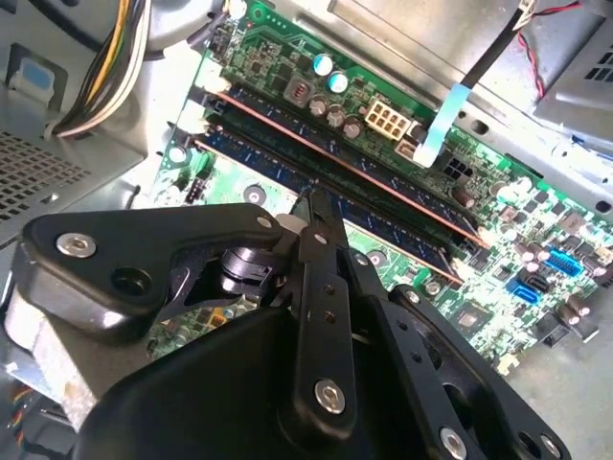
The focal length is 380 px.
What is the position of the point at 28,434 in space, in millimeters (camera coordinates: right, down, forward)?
(-145, 107, 196)

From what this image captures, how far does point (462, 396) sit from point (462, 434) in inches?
1.18

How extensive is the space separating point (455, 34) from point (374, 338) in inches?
6.12

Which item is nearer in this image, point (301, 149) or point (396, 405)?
point (396, 405)

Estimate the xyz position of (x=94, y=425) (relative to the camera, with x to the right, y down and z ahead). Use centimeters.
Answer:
(-2.8, 2.6, 5.0)

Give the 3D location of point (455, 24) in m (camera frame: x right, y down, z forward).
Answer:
(0.070, -0.095, 0.174)

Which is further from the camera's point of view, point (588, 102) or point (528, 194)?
point (528, 194)

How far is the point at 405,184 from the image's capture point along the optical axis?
180 mm

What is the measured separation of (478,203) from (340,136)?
0.080 meters

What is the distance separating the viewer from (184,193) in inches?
7.81

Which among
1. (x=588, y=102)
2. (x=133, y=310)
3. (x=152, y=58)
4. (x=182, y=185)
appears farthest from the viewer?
(x=182, y=185)

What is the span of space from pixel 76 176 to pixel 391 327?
13.9 centimetres

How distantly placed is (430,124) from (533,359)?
0.530 ft

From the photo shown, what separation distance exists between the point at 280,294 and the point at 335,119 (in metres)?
0.094

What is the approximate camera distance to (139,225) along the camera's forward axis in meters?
0.083

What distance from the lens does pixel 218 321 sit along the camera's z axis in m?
0.231

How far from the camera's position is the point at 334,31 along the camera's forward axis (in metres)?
0.171

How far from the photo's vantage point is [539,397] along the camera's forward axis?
217mm

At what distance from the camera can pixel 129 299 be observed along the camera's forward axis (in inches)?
2.56

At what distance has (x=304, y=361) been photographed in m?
0.067

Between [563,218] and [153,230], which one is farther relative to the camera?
[563,218]

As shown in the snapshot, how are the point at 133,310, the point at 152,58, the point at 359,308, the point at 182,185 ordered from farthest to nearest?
the point at 182,185
the point at 152,58
the point at 359,308
the point at 133,310

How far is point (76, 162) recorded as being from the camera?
0.532ft
